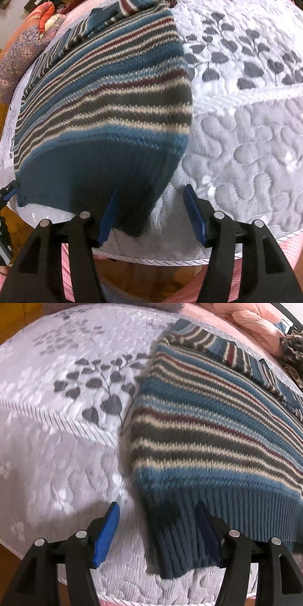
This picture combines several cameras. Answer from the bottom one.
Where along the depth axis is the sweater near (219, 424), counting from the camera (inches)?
7.1 inches

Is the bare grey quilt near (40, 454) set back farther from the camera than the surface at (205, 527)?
yes

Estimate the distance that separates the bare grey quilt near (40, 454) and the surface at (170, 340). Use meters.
0.288 meters

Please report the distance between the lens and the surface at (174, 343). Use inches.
9.4 inches

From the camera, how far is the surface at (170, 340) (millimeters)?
235 millimeters

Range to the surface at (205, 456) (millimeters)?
158 millimeters

